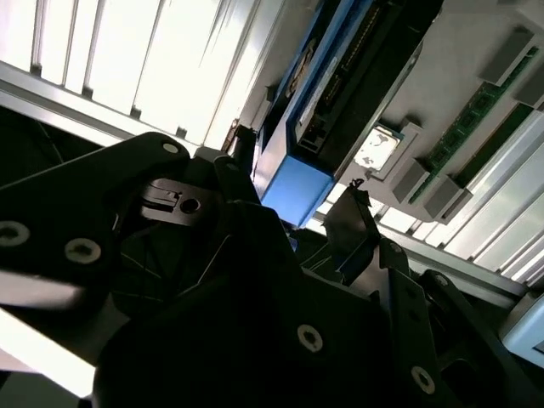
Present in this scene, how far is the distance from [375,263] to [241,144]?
2.71 inches

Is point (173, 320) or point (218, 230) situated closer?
point (173, 320)

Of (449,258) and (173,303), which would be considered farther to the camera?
(449,258)

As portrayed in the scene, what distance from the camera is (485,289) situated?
376mm

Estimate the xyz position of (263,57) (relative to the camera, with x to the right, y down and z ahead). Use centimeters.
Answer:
(-0.5, -11.0, 25.4)

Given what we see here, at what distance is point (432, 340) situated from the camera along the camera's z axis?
0.080 m

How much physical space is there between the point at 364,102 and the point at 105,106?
0.765ft

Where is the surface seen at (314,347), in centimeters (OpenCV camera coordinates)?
(0.8, 2.7, 6.3)

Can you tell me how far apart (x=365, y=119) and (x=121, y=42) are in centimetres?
21.3

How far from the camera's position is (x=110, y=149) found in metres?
0.091

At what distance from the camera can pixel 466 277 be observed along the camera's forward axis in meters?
0.371

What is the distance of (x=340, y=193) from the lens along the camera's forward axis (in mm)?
312

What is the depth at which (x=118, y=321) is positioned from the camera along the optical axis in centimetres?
6.4

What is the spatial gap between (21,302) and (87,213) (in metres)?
0.020

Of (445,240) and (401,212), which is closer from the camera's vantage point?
(401,212)

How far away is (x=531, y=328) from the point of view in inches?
13.92

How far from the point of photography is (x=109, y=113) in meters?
0.276

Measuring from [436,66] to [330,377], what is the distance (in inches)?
10.02

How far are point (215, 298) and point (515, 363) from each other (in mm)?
84

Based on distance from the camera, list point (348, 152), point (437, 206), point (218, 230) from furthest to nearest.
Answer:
point (437, 206), point (348, 152), point (218, 230)

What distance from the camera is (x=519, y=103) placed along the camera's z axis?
259 millimetres

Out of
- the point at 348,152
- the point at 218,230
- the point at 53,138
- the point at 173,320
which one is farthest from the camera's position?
the point at 53,138

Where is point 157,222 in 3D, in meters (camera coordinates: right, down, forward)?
(-0.033, 0.006, 0.097)
